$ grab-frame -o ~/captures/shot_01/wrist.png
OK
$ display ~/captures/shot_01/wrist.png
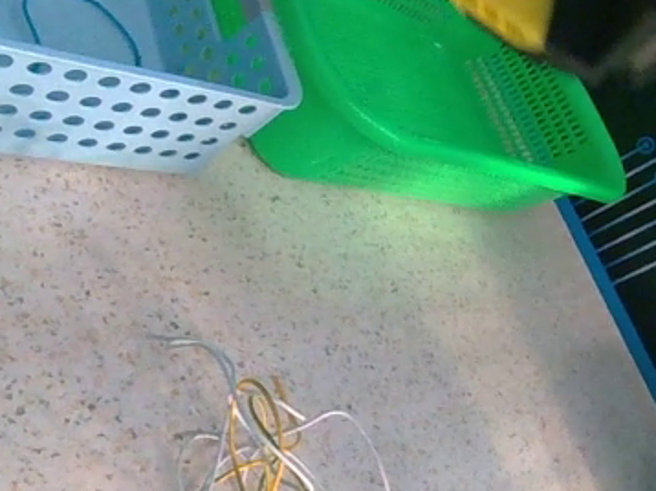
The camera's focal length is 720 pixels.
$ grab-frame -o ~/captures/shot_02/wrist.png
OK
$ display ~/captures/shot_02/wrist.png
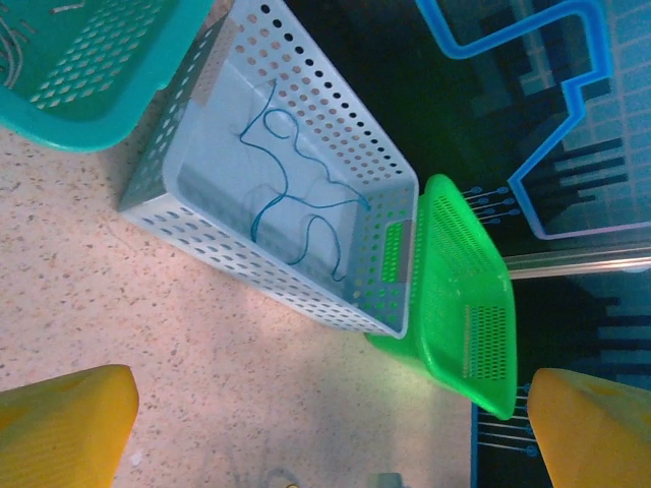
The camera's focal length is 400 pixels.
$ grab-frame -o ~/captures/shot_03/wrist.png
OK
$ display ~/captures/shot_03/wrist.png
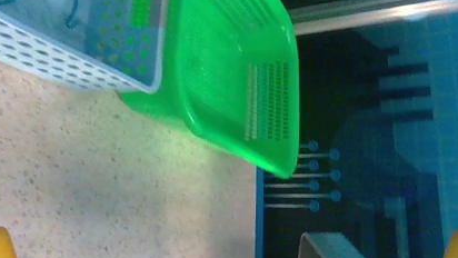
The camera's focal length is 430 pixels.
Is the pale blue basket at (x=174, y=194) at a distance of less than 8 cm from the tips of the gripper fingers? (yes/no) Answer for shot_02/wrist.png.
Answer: No.
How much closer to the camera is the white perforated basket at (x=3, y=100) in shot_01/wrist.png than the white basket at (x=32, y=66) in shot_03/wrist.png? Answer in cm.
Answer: 4.5 cm.
